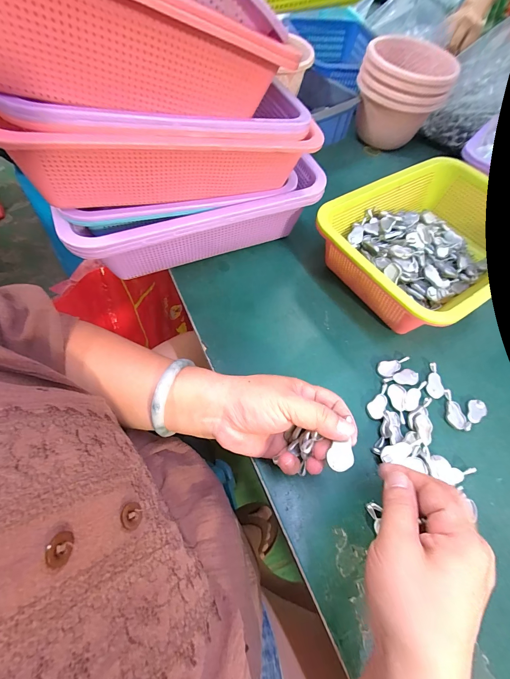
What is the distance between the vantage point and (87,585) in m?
0.127

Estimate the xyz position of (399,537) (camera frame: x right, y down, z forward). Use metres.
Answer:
(0.085, 0.117, 0.174)

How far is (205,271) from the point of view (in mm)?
388

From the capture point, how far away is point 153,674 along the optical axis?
4.71 inches

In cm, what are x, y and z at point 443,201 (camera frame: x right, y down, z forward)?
(28.8, -21.1, 45.1)

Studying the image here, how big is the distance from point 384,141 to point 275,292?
16.49 inches

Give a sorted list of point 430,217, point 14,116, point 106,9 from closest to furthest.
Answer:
point 106,9
point 14,116
point 430,217

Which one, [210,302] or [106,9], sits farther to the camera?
[210,302]

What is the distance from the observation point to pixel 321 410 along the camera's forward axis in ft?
0.725

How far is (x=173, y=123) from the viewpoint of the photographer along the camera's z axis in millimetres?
236

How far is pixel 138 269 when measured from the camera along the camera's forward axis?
0.352 m

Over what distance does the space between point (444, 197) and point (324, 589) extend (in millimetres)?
521

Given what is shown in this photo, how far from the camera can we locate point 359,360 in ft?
1.100

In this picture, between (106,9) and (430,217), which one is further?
(430,217)

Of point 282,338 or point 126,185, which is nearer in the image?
point 126,185

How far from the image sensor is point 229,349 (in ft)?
1.091

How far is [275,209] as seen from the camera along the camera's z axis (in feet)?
1.097

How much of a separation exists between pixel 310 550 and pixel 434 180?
49.7 centimetres

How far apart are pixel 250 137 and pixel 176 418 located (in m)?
0.255

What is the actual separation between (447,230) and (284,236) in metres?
0.230

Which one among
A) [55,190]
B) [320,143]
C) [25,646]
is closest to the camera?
[25,646]

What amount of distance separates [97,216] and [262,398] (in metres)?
0.239

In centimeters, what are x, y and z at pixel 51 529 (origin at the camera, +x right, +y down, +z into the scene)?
(-8.6, 8.0, 12.4)
